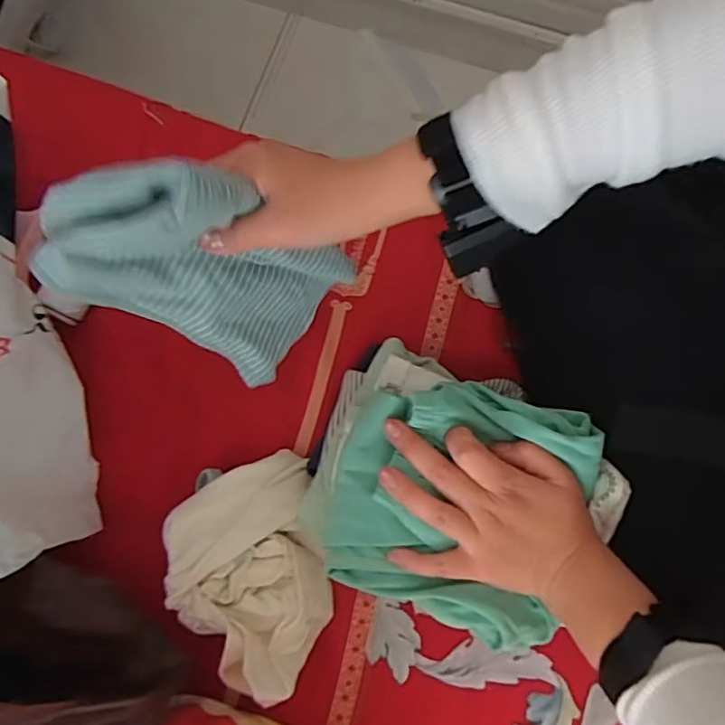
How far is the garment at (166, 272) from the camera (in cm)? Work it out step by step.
Edges: (41, 200), (317, 312)
Physical size ≈ 19.4 cm
Size in pixels = √((317 - 41)² + (312 - 200)²) = 298 px
Focal length ≈ 590 px
Distance from the camera = focal length · physical size / size in pixels = 590 · 19.4 / 298 = 38.4 cm
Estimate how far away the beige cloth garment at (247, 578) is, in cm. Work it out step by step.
Edges: (224, 474), (271, 707)
Physical size ≈ 18.8 cm
Size in pixels = √((271 - 224)² + (707 - 474)²) = 238 px
Distance from the camera = focal length · physical size / size in pixels = 590 · 18.8 / 238 = 46.6 cm
